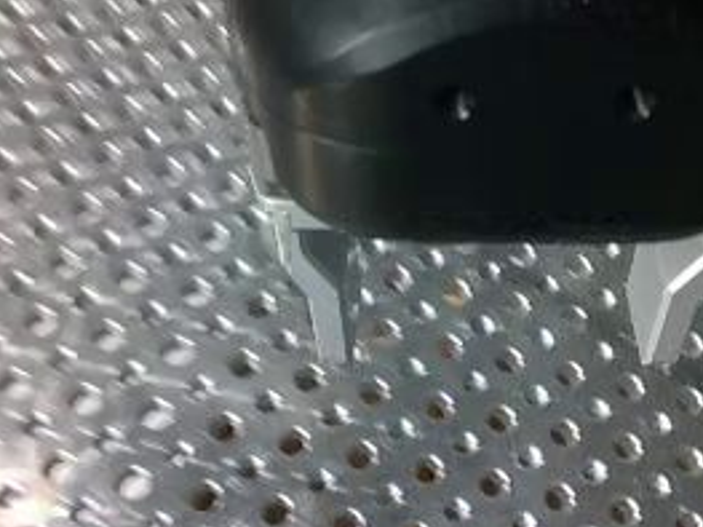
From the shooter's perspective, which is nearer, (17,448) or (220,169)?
(17,448)

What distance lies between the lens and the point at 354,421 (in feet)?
0.80

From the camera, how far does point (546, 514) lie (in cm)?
23.3

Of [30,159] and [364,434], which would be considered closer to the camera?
[364,434]

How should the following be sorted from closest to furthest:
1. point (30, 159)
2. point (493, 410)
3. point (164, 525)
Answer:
point (164, 525)
point (493, 410)
point (30, 159)

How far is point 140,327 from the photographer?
25.4cm

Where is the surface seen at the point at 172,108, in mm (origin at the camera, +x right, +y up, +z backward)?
(-61, 53, -292)

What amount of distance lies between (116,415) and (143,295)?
1.52 inches

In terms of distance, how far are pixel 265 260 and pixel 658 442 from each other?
0.453 feet

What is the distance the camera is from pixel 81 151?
282 millimetres

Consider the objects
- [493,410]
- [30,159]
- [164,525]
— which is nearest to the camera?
[164,525]

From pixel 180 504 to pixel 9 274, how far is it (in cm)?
8.9

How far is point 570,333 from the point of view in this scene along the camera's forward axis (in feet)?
0.86

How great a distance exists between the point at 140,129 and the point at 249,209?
0.05m

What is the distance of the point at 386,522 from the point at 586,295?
0.10 m

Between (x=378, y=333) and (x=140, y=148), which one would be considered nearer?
(x=378, y=333)

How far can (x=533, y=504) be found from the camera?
0.23m

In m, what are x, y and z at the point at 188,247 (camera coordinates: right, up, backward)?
(-0.052, 0.005, -0.268)

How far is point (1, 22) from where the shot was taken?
11.97 inches

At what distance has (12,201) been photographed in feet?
0.89

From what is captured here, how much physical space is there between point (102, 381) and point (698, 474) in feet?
0.60

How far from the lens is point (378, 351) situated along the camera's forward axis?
0.26 meters

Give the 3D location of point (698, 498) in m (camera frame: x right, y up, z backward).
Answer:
(0.106, -0.072, -0.238)
